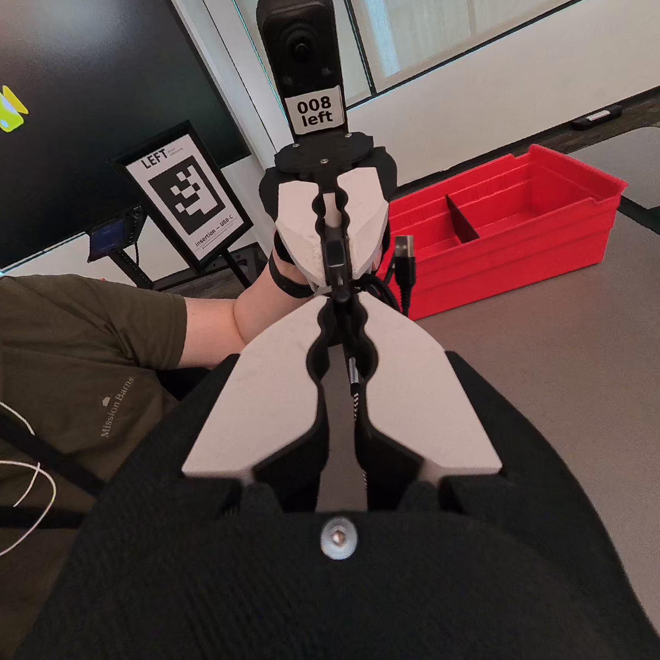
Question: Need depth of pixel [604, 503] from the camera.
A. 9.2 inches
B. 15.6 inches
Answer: A. 9.2 inches

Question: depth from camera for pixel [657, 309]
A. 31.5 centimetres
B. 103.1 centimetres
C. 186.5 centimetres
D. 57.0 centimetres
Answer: A. 31.5 centimetres

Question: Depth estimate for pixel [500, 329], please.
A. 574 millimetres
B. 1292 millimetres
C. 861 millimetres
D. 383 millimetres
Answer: D. 383 millimetres

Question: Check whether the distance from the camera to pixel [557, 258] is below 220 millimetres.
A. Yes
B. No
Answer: B. No

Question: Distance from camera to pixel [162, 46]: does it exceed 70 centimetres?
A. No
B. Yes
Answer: B. Yes

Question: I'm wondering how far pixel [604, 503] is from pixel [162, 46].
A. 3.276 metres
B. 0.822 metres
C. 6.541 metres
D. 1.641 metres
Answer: D. 1.641 metres

